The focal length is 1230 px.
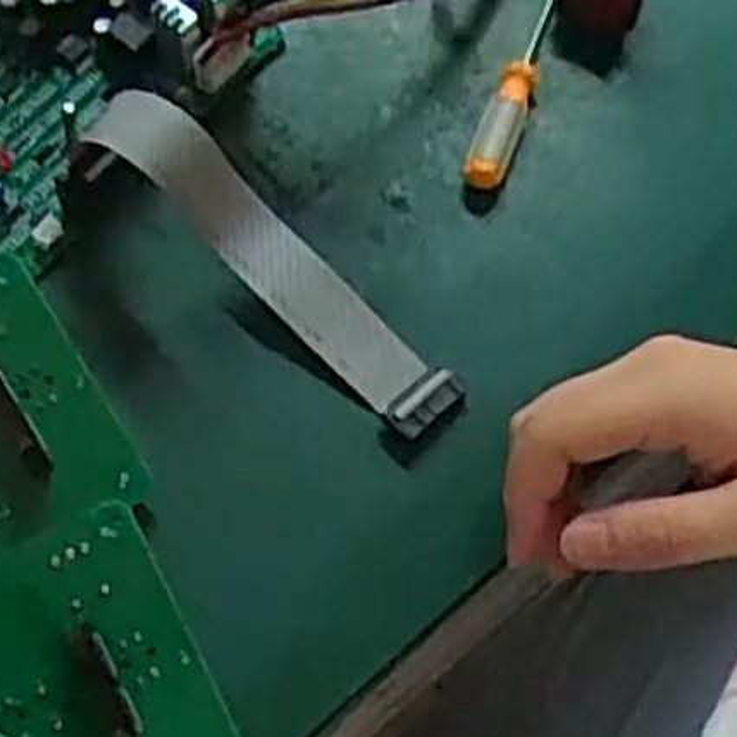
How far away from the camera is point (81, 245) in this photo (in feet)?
1.491

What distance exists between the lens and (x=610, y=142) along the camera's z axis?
481 millimetres

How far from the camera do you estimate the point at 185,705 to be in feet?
1.247

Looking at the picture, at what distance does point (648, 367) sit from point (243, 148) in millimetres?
184

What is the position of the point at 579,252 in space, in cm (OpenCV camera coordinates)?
(7.6, -4.2, 45.8)

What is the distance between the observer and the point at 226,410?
0.429m

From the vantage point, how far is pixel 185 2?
1.493 feet

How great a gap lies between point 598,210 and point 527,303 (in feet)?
0.155

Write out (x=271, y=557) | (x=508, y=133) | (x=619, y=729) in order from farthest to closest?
(x=619, y=729) > (x=508, y=133) > (x=271, y=557)

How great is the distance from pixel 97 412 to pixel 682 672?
27.3cm

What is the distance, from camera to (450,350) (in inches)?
17.40

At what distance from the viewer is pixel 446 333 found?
44.4 cm

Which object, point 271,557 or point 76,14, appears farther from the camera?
point 76,14

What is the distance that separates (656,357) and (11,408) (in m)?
0.210

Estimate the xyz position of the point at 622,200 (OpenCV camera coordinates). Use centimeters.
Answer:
(9.4, -6.2, 46.9)

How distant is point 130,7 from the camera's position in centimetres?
47.2

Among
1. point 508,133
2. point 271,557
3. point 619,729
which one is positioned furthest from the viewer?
point 619,729

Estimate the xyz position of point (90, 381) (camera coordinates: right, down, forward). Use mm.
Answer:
(-95, 4, 415)

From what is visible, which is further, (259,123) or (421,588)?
(259,123)

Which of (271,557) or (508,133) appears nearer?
(271,557)

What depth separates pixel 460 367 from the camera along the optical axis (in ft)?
1.444

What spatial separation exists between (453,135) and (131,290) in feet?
0.452

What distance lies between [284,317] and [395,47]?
12.4 centimetres
